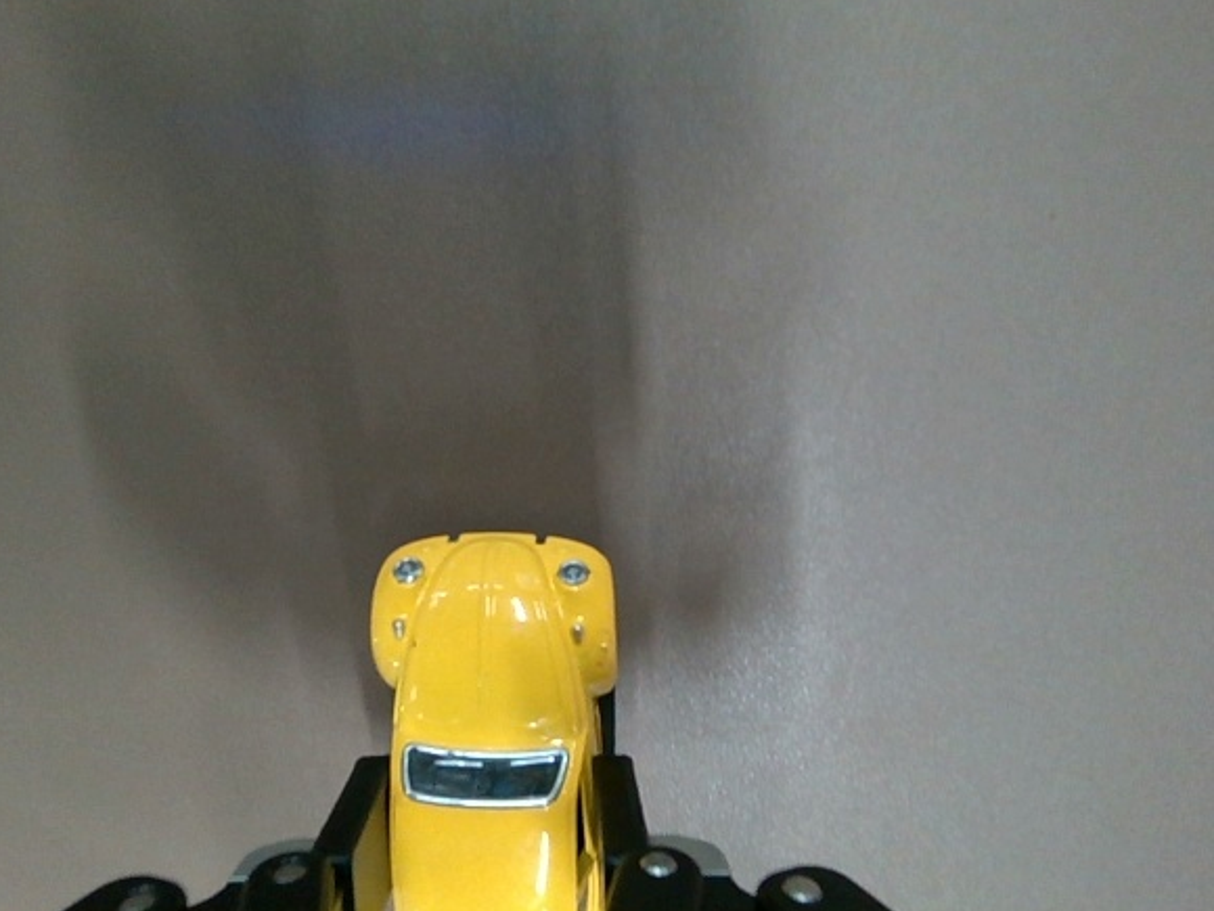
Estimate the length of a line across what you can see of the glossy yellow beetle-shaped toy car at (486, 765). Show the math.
Physical size ≈ 3.3 cm
Endpoints: (392, 765), (589, 765)
Size in pixels = 589 − 392 = 197 px
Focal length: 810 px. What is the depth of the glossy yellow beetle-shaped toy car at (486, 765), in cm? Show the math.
Distance from the camera = focal length × physical size ÷ size in pixels = 810 × 3.3 ÷ 197 = 13.6 cm
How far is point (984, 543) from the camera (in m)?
0.156
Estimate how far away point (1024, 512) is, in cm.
15.4
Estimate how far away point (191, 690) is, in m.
0.178
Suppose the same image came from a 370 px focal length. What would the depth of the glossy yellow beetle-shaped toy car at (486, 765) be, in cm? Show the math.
Distance from the camera = focal length × physical size ÷ size in pixels = 370 × 3.3 ÷ 197 = 6.2 cm
